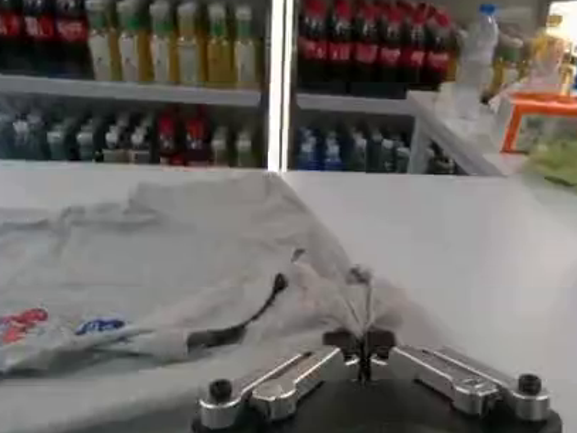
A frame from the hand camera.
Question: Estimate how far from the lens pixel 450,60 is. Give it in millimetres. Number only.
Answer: 1309

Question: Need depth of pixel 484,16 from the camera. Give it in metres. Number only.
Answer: 0.889

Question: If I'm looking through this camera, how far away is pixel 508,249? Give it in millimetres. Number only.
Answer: 478

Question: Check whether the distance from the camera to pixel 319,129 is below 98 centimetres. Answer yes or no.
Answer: no

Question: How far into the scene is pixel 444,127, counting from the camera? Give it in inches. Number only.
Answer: 36.7

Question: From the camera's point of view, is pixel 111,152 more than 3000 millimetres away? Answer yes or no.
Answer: no

